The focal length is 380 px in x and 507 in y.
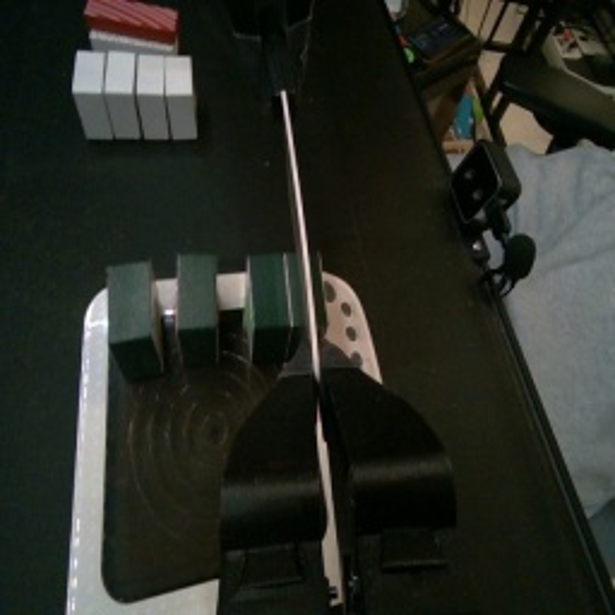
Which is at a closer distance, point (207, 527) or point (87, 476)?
point (207, 527)

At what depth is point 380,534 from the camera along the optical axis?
0.233 feet

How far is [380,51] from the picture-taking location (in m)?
0.427

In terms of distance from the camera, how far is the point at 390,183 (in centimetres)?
35.3

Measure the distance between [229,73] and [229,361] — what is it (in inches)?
9.48

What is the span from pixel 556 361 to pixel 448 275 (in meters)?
0.253

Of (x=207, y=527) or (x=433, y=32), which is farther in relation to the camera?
(x=433, y=32)

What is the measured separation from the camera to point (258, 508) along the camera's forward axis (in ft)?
0.241

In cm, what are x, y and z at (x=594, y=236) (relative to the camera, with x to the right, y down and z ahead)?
(39.1, -7.5, 51.0)

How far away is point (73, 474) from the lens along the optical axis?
0.219 metres

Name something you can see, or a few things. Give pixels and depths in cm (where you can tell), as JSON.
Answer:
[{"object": "knife", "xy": [294, 217]}, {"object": "white cutting board", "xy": [145, 481], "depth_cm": 19.7}, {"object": "sushi roll", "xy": [200, 318], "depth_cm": 19.7}]

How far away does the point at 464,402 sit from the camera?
0.938 ft

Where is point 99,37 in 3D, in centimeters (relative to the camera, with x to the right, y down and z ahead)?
(-18.1, -17.7, 32.4)

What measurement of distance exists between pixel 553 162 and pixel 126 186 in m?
0.610

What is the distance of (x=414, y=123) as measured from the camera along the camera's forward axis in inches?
15.44

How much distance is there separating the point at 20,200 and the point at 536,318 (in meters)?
0.560

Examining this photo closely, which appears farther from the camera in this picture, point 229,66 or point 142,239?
point 229,66

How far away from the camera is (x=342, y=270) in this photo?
308 mm
